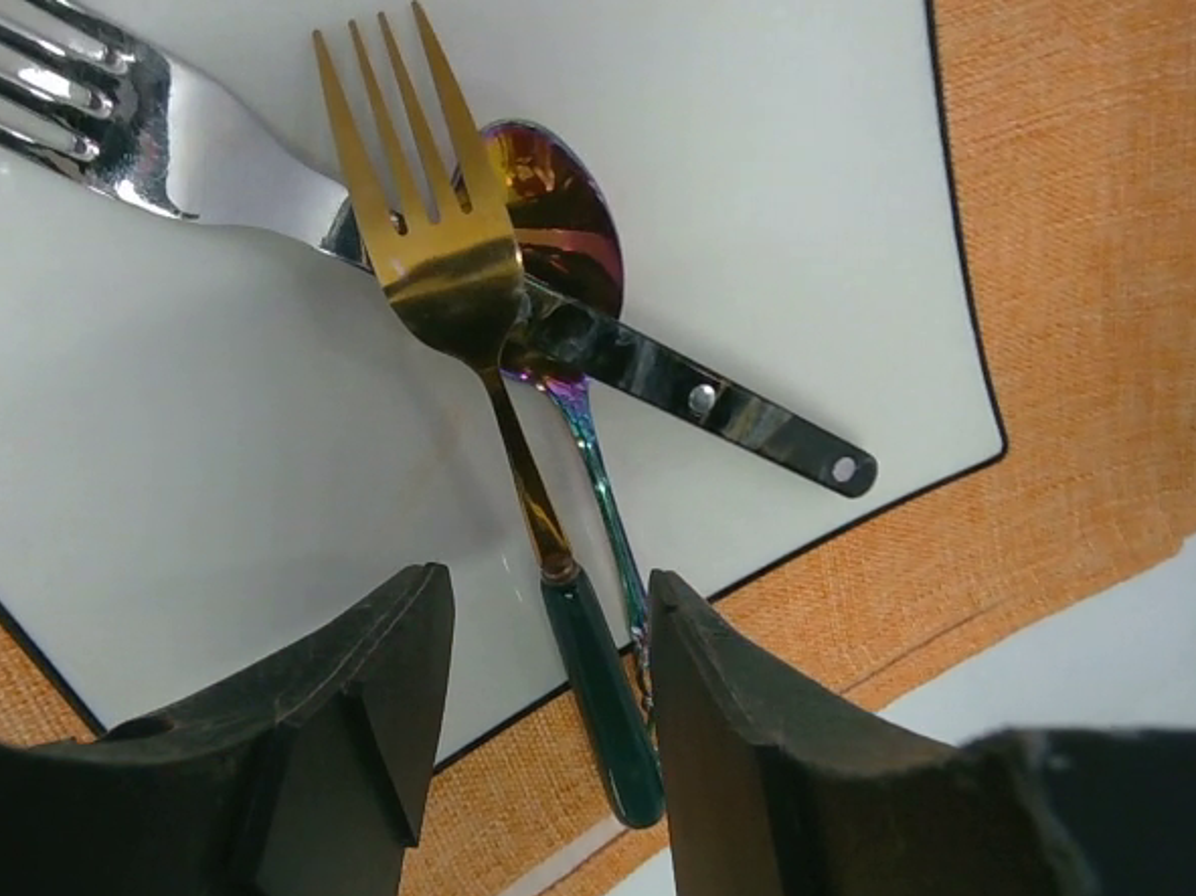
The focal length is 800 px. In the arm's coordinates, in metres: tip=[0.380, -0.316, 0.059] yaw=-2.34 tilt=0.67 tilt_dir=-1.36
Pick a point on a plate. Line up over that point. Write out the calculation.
Plate: pixel (187, 439)
Spot straight below the gripper: (501, 527)
Gap right in the picture ≈ -0.059 m
Gap up in the picture ≈ 0.026 m
Picture right, in the arm's axes = (cos(yaw), sin(yaw)) = (cos(-2.34), sin(-2.34)) = (-0.696, -0.718)
Picture up, in the arm's axes = (-sin(yaw), cos(yaw)) = (0.718, -0.696)
Move = gap right × picture right + gap up × picture up = -0.059 × (-0.696, -0.718) + 0.026 × (0.718, -0.696) = (0.060, 0.024) m
Goal = tip + move = (0.380, -0.316) + (0.060, 0.024) = (0.440, -0.292) m
Distance to move = √(0.060² + 0.024²) = 0.065 m
Lined up before moving (within 0.02 m)? 0.065 ≥ 0.02, so no
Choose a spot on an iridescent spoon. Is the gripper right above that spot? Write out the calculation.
Iridescent spoon: pixel (565, 227)
Spot straight below the gripper: (501, 527)
Gap right in the picture ≈ 0.010 m
Gap up in the picture ≈ 0.063 m
Picture right, in the arm's axes = (cos(yaw), sin(yaw)) = (cos(-2.34), sin(-2.34)) = (-0.696, -0.718)
Picture up, in the arm's axes = (-sin(yaw), cos(yaw)) = (0.718, -0.696)
Move = gap right × picture right + gap up × picture up = 0.010 × (-0.696, -0.718) + 0.063 × (0.718, -0.696) = (0.038, -0.051) m
Goal = tip + move = (0.380, -0.316) + (0.038, -0.051) = (0.418, -0.367) m
Distance to move = √(0.038² + (-0.051)²) = 0.064 m
Lined up (within 0.02 m)? 0.064 ≥ 0.02, so no
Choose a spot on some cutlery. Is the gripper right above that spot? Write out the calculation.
Cutlery: pixel (448, 272)
Spot straight below the gripper: (501, 527)
Gap right in the picture ≈ -0.014 m
Gap up in the picture ≈ 0.056 m
Picture right, in the arm's axes = (cos(yaw), sin(yaw)) = (cos(-2.34), sin(-2.34)) = (-0.696, -0.718)
Picture up, in the arm's axes = (-sin(yaw), cos(yaw)) = (0.718, -0.696)
Move = gap right × picture right + gap up × picture up = -0.014 × (-0.696, -0.718) + 0.056 × (0.718, -0.696) = (0.050, -0.029) m
Goal = tip + move = (0.380, -0.316) + (0.050, -0.029) = (0.430, -0.345) m
Distance to move = √(0.050² + (-0.029)²) = 0.058 m
Lined up (within 0.02 m)? 0.058 ≥ 0.02, so no
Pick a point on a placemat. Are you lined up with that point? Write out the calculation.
Placemat: pixel (1077, 106)
Spot straight below the gripper: (501, 527)
Gap right in the picture ≈ 0.163 m
Gap up in the picture ≈ 0.093 m
Picture right, in the arm's axes = (cos(yaw), sin(yaw)) = (cos(-2.34), sin(-2.34)) = (-0.696, -0.718)
Picture up, in the arm's axes = (-sin(yaw), cos(yaw)) = (0.718, -0.696)
Move = gap right × picture right + gap up × picture up = 0.163 × (-0.696, -0.718) + 0.093 × (0.718, -0.696) = (-0.047, -0.182) m
Goal = tip + move = (0.380, -0.316) + (-0.047, -0.182) = (0.333, -0.498) m
Distance to move = √((-0.047)² + (-0.182)²) = 0.188 m
Lined up (within 0.02 m)? 0.188 ≥ 0.02, so no
